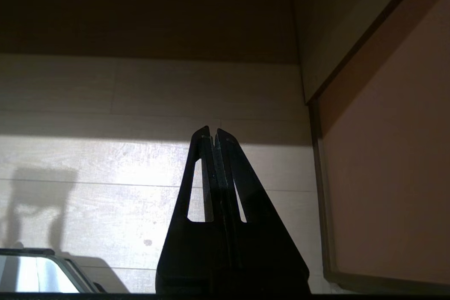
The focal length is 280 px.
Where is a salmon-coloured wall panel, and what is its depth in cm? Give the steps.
Pixel: (392, 172)
Edges: (390, 15), (390, 277)
Span in pixels = 277 − 15 = 262 px
Real span ≈ 44.6 cm
Distance = focal length × real span / span in pixels = 280 × 44.6 / 262 = 47.7 cm
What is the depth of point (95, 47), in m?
0.842
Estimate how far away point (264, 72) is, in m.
0.825
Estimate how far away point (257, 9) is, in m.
0.909
